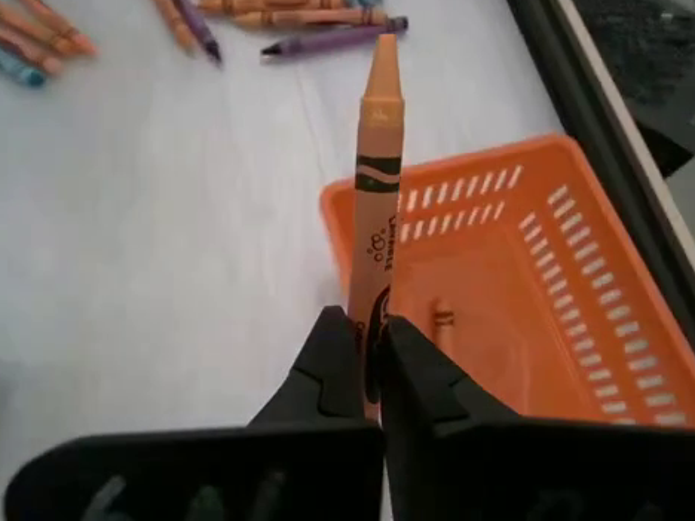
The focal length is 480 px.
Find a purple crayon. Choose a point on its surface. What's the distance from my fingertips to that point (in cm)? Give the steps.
Where the fingertips would meet: pixel (365, 338), depth: about 10.9 cm
Purple crayon: pixel (334, 39), depth: about 28.7 cm
Forward = object depth - fingertip depth = 28.7 - 10.9 = 17.8 cm
Right of the fingertips: about -0.1 cm
Down from the fingertips: about -14.9 cm
Straight-line distance = sqrt(forward^2 + right^2 + down^2) = sqrt(17.8^2 + (-0.1)^2 + (-14.9)^2) = 23.2 cm
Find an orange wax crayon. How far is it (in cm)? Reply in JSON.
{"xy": [60, 24], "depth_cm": 28.2}
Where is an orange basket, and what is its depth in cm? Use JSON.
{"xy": [516, 251], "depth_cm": 24.2}
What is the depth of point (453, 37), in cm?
30.4
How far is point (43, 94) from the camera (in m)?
0.273
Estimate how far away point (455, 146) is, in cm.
27.2
